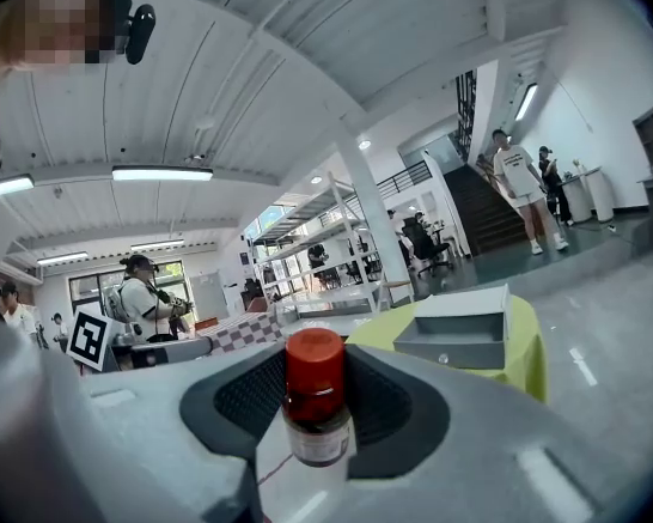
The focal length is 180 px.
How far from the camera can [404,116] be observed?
17.922 ft

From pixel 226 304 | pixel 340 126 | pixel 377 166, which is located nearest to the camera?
pixel 340 126

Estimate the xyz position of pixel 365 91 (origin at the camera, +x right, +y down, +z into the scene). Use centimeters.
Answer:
(49.1, -205.0, 168.3)

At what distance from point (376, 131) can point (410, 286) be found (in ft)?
23.317

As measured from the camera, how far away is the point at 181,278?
4395 millimetres

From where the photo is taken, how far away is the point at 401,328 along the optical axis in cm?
60.7

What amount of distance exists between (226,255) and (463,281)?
5.946 metres

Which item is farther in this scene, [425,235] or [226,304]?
[226,304]

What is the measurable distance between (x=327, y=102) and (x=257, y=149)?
1.123 meters

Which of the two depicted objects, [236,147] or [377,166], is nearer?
[236,147]

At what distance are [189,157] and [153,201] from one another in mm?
1576

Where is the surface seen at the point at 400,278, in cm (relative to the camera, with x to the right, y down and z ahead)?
(85.9, 19.7, 204.0)

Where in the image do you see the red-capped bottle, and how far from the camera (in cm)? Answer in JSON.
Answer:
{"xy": [318, 400], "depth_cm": 8.6}

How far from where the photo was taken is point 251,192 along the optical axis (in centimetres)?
330.4

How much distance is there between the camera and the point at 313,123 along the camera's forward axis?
2066 mm

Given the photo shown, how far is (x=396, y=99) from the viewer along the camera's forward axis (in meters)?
1.641

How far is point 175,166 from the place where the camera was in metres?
1.545

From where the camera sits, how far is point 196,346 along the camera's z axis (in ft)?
0.630
